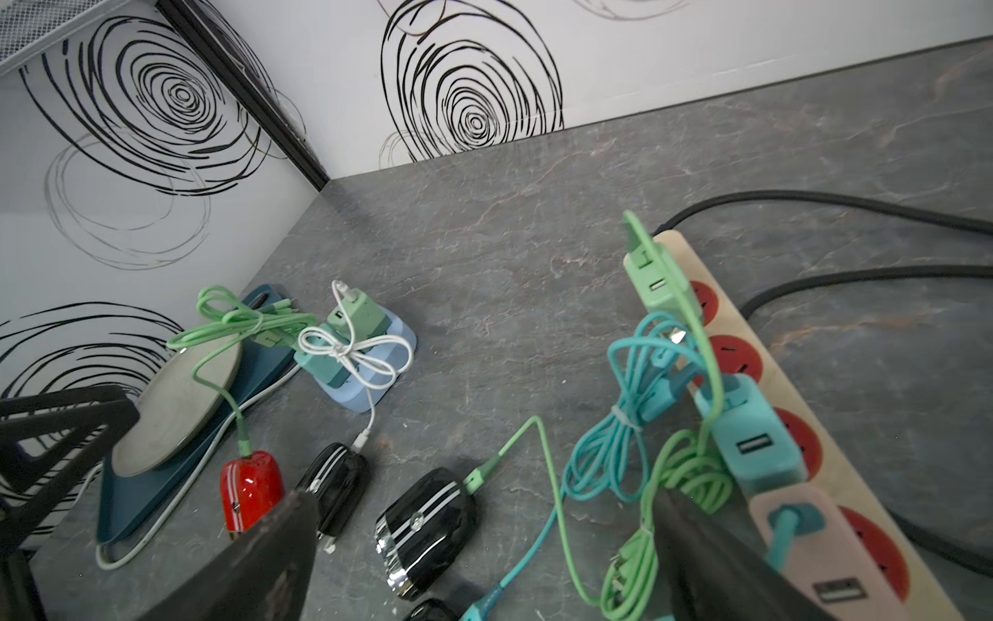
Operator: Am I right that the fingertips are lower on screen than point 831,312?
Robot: Yes
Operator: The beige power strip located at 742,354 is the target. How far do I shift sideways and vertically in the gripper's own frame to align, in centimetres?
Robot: 14.9 cm right / 2.5 cm down
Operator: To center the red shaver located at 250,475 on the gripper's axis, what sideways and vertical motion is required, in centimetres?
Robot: 20.1 cm left / 16.1 cm down
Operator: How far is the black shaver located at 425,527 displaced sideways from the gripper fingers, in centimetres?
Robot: 4.1 cm left
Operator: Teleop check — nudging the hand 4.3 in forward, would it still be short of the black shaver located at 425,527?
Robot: No
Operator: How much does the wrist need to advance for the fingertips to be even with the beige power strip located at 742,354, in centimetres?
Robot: 10.9 cm
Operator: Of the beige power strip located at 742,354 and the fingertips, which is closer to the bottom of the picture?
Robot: The fingertips
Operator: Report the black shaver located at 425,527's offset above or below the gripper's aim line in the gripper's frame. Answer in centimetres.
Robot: 13.4 cm down
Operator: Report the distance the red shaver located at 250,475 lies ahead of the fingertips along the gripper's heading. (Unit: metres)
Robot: 0.140 m
